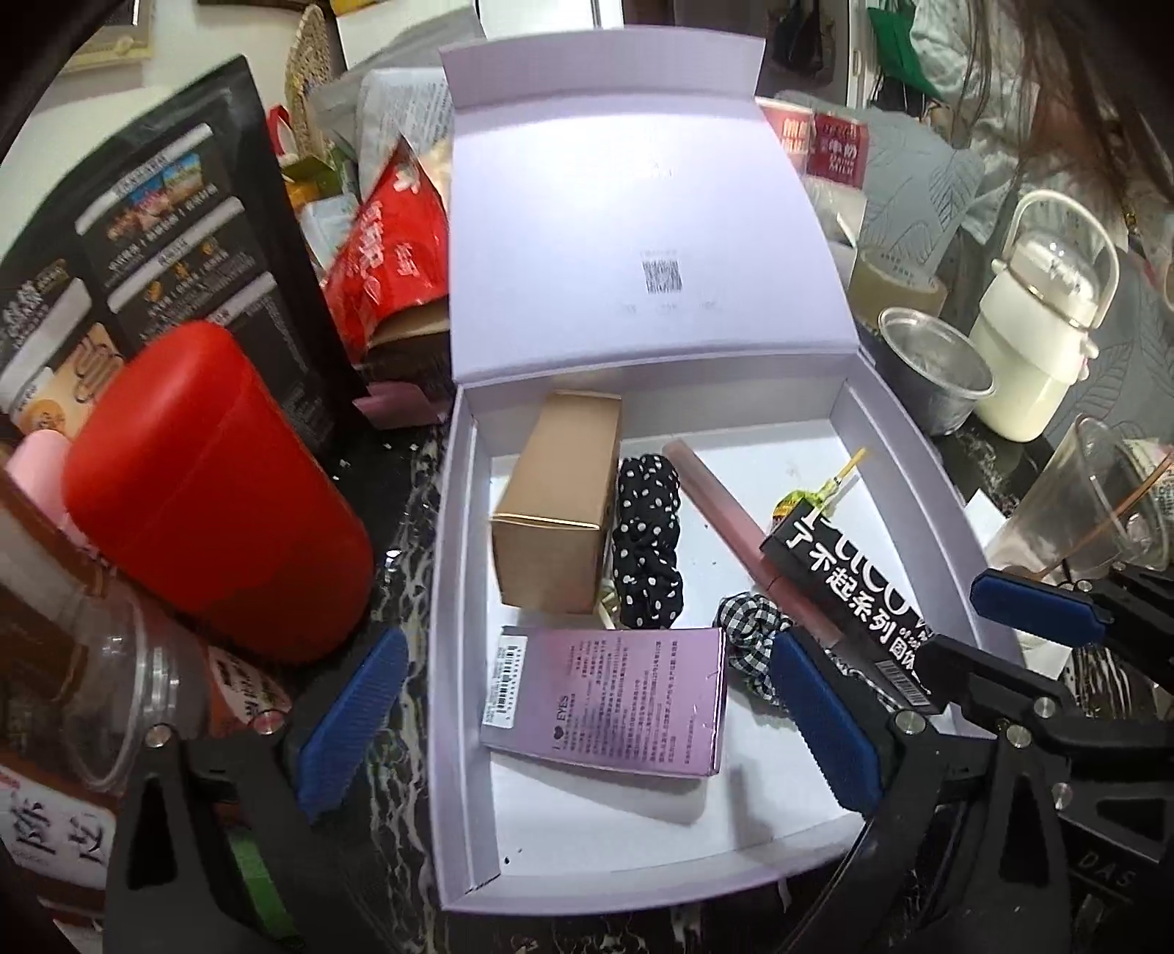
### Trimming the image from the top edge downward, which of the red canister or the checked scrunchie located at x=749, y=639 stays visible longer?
The checked scrunchie

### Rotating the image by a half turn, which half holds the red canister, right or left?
Right

